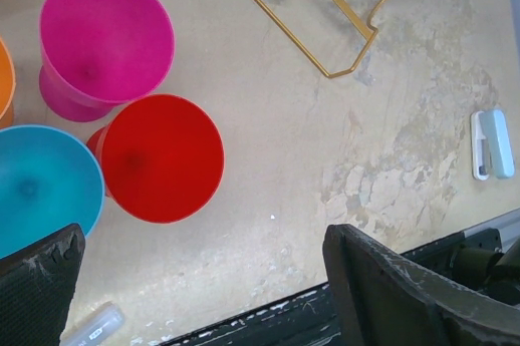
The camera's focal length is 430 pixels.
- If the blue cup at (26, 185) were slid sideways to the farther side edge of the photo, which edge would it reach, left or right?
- Right
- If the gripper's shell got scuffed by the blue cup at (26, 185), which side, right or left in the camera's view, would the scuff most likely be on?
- Left
